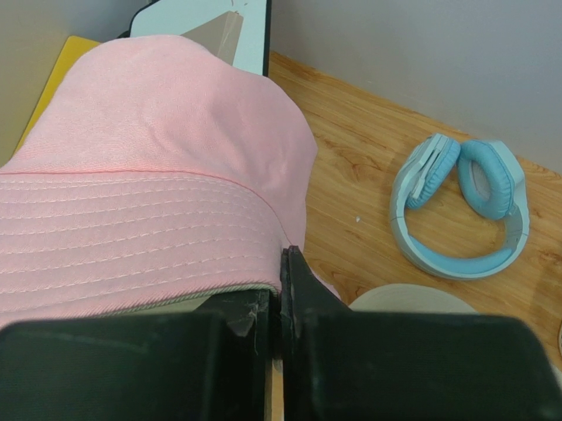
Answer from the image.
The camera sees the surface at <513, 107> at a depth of 21.8 inches.
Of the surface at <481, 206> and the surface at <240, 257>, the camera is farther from the surface at <481, 206>.
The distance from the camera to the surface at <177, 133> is 5.5 inches.
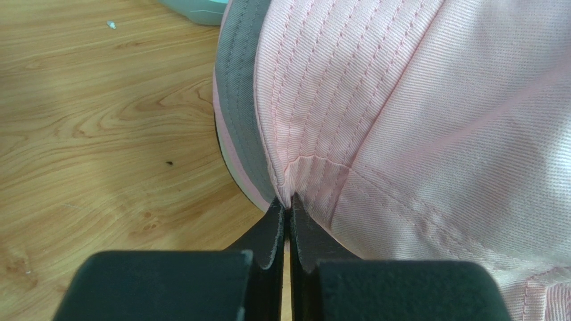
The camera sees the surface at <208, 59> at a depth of 12.6 inches.
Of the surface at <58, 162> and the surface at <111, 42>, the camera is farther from the surface at <111, 42>.
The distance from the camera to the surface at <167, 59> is 11.9 inches.
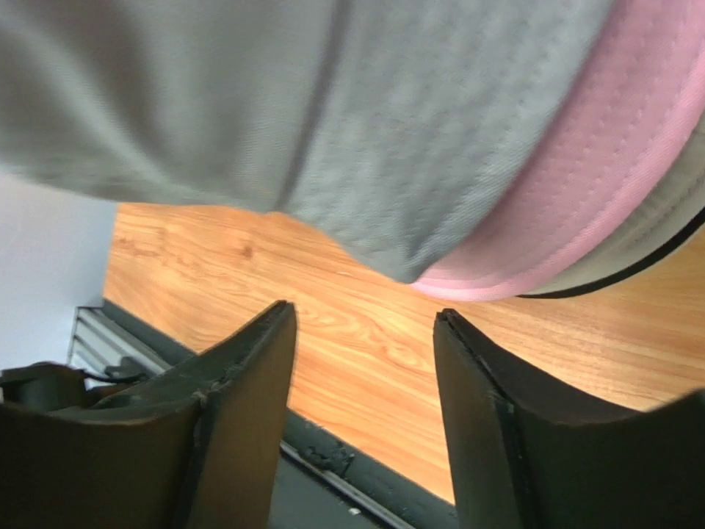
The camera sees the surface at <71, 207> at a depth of 28.1 inches.
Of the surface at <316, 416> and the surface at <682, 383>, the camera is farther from the surface at <316, 416>.
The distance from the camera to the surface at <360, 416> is 13.2 inches.
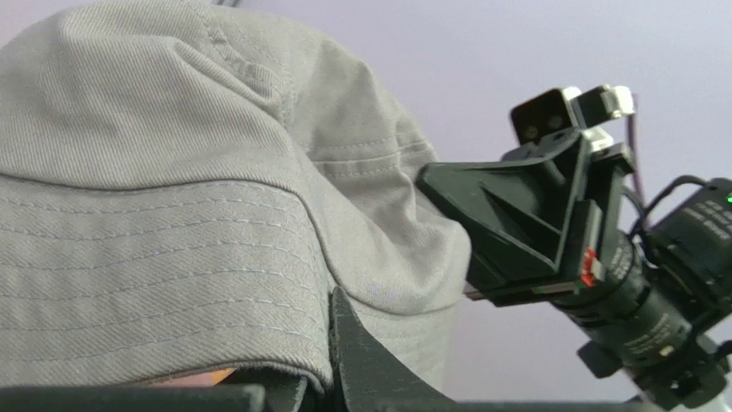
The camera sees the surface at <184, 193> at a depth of 4.3 inches.
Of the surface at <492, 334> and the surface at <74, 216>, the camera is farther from the surface at <492, 334>.
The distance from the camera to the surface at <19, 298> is 3.7 inches.
